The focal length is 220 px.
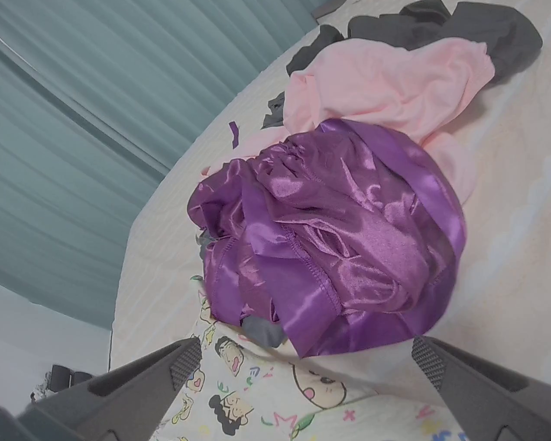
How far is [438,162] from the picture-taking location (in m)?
0.145

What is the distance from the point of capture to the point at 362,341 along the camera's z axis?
0.139 m

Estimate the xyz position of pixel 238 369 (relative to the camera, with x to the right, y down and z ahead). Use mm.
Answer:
(-35, 128, 171)

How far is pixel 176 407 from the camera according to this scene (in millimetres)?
220

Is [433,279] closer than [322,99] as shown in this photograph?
Yes

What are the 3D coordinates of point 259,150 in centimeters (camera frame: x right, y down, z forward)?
(-2.3, -10.0, 31.4)

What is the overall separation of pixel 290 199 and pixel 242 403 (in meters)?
0.191

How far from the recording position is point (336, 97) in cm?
20.6

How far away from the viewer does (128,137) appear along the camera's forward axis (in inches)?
45.48

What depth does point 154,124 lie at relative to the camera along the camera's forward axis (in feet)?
3.877

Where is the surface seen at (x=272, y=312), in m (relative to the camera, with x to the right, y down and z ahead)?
(-0.003, 0.065, 0.151)

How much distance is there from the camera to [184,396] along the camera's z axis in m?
0.215

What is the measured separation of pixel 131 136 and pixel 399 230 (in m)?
1.468

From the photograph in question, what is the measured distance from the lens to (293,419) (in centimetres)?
12.3

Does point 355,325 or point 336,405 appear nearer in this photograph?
point 336,405

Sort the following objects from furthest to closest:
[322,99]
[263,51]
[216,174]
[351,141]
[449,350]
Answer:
1. [263,51]
2. [216,174]
3. [322,99]
4. [351,141]
5. [449,350]

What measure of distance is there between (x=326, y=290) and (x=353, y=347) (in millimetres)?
55

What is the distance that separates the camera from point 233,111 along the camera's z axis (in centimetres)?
81.6

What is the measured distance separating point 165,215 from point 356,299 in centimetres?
69.1

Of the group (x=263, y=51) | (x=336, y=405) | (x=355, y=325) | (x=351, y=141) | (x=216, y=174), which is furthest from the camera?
(x=263, y=51)

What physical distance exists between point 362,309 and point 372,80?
205 millimetres

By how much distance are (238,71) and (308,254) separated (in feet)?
4.662

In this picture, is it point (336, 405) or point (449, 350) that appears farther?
point (336, 405)
